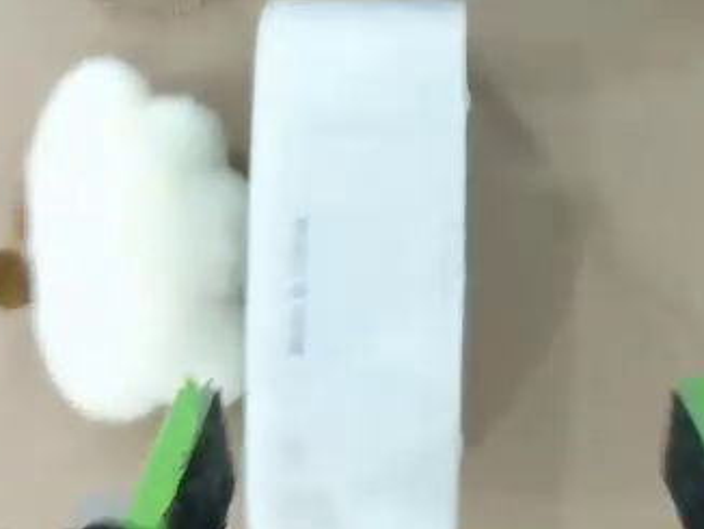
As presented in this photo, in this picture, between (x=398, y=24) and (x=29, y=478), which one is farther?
(x=29, y=478)

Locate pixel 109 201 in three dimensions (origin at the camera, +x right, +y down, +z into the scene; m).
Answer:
(-0.066, -0.016, 0.205)

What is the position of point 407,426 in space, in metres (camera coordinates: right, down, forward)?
(0.011, 0.035, 0.166)

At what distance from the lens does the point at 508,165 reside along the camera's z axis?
231 mm

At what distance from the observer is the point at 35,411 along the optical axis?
260mm

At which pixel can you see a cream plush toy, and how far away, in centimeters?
(132, 238), 20.4 centimeters

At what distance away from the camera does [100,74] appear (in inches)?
8.28

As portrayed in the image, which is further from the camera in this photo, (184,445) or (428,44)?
(428,44)

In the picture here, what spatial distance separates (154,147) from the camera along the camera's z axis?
20.6 cm

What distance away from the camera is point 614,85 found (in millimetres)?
225

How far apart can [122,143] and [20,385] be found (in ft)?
0.355

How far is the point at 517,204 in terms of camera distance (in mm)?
231

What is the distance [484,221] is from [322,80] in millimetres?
83

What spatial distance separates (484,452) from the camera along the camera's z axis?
23.7 centimetres

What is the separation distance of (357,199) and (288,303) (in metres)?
0.027

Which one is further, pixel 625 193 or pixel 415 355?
pixel 625 193

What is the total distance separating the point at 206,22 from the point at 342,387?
0.450 feet

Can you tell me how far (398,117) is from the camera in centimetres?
16.7

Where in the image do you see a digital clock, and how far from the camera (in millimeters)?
(359, 279), 167 millimeters
